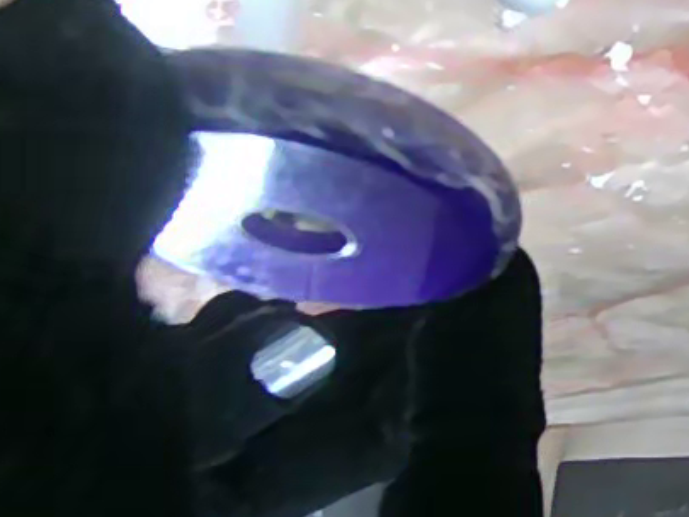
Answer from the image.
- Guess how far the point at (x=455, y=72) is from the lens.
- 300 mm
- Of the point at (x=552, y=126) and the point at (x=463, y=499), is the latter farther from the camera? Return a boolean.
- false
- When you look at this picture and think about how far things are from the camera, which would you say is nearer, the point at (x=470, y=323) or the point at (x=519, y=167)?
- the point at (x=470, y=323)
